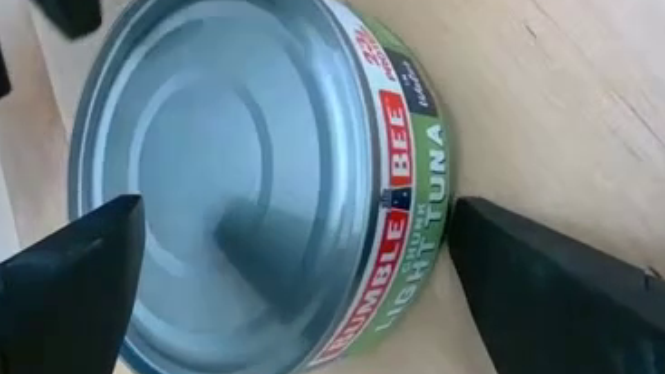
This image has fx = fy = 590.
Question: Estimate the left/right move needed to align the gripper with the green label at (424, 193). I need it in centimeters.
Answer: Right by 1.8 cm

